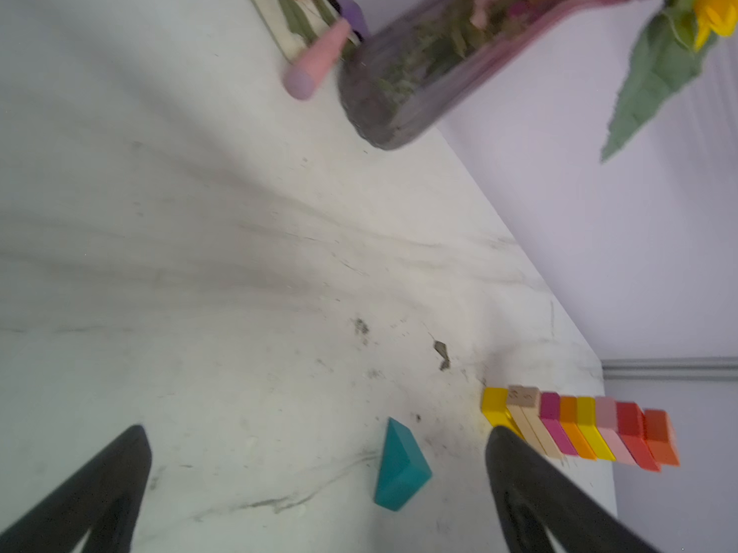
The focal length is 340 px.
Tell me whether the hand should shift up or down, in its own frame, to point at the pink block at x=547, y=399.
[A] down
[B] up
A
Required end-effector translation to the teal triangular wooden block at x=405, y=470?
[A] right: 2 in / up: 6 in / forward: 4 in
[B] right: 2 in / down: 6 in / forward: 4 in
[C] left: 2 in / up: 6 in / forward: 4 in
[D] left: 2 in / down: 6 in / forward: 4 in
B
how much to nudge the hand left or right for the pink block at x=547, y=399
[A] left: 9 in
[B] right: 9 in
B
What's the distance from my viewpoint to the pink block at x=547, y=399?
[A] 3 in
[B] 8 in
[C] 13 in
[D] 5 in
C
